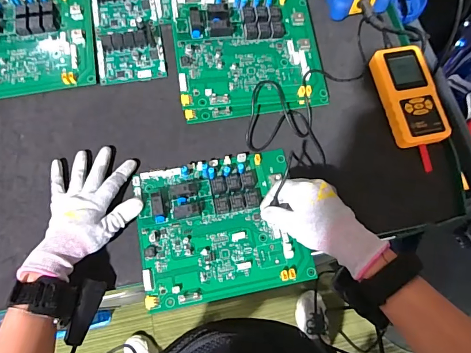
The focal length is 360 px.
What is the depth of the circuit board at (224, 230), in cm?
44.7
